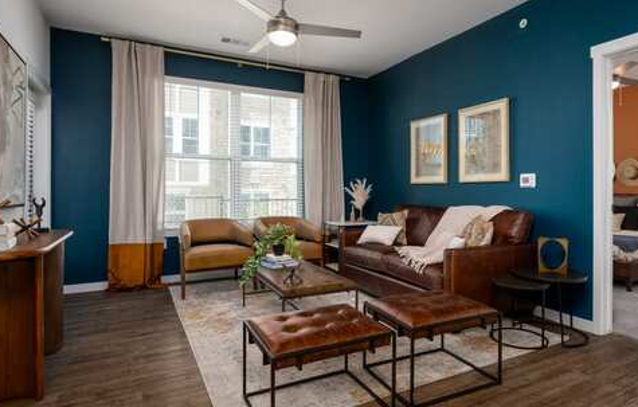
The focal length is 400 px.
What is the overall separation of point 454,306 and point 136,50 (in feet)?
15.0

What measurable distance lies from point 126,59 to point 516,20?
14.0 feet

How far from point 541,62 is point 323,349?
3185 mm

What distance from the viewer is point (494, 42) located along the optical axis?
393 cm

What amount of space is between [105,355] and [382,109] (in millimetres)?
4623

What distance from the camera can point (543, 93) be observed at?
3.44 metres

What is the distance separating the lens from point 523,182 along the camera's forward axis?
145 inches

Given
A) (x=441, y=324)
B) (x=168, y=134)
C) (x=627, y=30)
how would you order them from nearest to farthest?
(x=441, y=324) → (x=627, y=30) → (x=168, y=134)

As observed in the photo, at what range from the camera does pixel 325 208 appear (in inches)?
232

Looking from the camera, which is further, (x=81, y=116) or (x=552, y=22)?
(x=81, y=116)

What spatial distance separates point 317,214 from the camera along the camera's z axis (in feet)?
19.0

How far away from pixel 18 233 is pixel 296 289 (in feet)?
6.01

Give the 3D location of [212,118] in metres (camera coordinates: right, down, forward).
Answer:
(-1.37, -1.12, 5.43)

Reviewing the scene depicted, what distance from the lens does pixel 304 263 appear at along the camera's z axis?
397cm

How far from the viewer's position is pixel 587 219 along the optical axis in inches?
120

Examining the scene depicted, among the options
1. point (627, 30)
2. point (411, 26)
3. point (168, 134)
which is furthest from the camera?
point (168, 134)

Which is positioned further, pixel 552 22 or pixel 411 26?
pixel 411 26

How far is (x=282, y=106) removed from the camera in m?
5.81

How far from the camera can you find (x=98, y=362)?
282 cm

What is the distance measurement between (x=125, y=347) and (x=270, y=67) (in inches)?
155

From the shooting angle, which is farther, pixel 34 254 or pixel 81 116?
pixel 81 116

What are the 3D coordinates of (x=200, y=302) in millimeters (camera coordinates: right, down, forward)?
(-1156, 984, 4169)

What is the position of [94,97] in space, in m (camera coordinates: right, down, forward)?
(-2.54, -1.22, 4.84)
